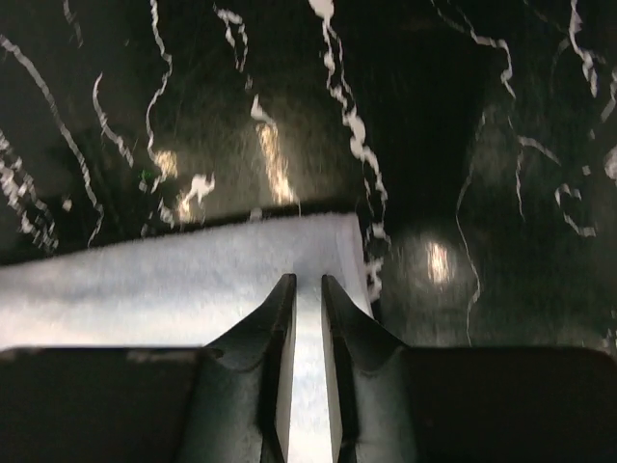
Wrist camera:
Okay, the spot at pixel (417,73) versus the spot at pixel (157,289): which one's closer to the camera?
spot at pixel (417,73)
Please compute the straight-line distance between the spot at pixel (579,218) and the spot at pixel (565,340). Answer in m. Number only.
0.058
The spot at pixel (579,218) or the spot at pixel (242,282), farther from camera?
spot at pixel (242,282)
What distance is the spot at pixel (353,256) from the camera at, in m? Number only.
0.165
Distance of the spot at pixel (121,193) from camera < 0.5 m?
yes
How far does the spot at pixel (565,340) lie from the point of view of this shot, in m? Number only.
0.166
